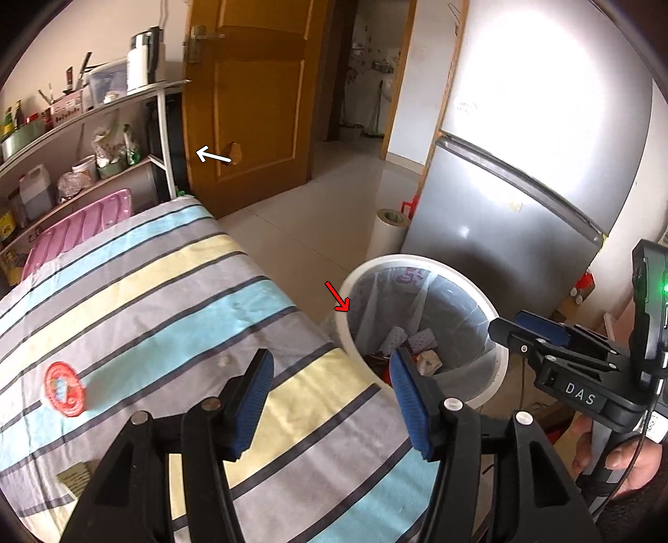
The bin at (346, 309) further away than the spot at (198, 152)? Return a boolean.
false
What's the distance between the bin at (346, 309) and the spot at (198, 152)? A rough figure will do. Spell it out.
one hundred six centimetres
